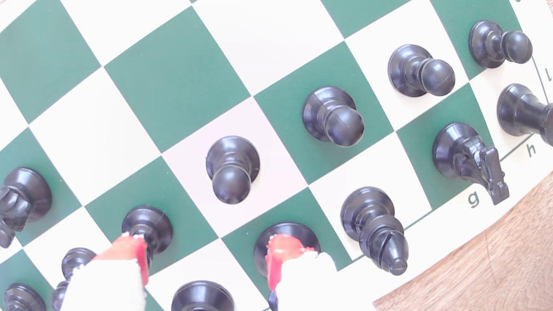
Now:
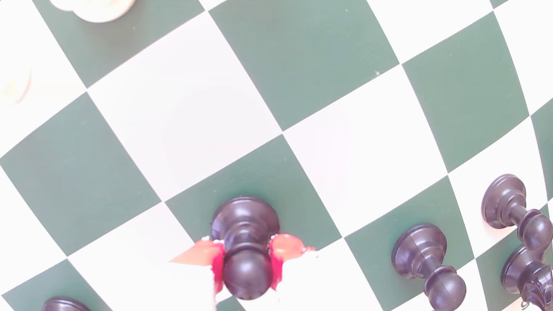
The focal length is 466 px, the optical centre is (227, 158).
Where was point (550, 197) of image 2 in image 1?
[471, 75]
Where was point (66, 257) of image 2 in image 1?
[29, 126]
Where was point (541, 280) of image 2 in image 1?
[471, 148]
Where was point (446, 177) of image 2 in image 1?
[343, 42]
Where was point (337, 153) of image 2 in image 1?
[238, 20]
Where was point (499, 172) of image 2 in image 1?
[402, 43]
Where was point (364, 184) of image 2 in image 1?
[264, 46]
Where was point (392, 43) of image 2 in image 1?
out of view
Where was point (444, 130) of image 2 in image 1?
[333, 1]
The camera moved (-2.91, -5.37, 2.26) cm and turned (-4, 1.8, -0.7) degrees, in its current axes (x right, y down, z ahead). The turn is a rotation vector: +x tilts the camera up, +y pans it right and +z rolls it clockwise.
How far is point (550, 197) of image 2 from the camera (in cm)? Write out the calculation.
Match in image 1: (471, 75)
Lens distortion: too large to triangulate
Estimated depth ≈ 12.4 cm
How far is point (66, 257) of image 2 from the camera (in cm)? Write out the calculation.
Match in image 1: (29, 126)
Lens distortion: too large to triangulate
Estimated depth ≈ 13.0 cm
